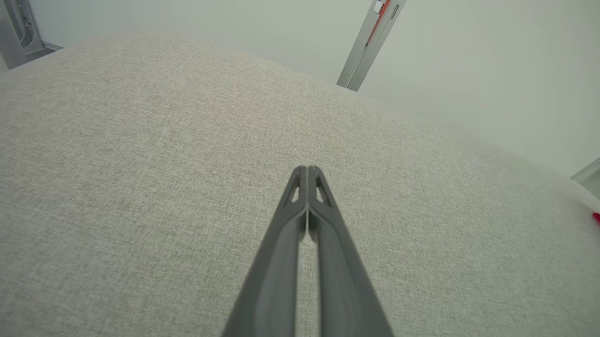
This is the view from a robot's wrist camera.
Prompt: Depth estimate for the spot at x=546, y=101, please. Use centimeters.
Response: 67.9 cm

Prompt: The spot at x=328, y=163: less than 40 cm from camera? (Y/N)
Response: Y

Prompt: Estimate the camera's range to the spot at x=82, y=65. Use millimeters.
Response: 239 mm

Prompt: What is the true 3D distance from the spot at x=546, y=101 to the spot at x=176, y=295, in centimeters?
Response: 102.3 cm

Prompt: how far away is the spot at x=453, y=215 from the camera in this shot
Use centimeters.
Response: 23.5 cm

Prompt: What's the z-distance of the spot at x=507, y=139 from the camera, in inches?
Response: 30.4 in

